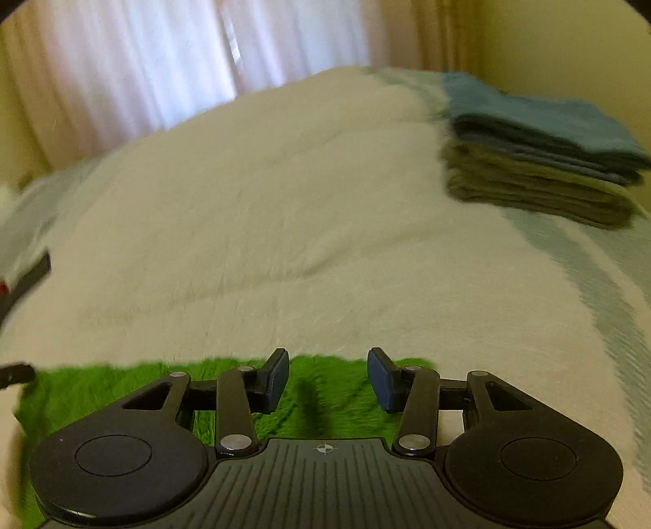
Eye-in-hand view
Query: Please tell me the depth of the point at (483, 340) as seen from the camera. I need it in cm.
Result: 20.5
Query: depth of the point at (190, 256)
I need it in cm.
Result: 36.8
Query: Need the farther of the point at (527, 392) and the point at (387, 121) from the camera.
Result: point at (387, 121)
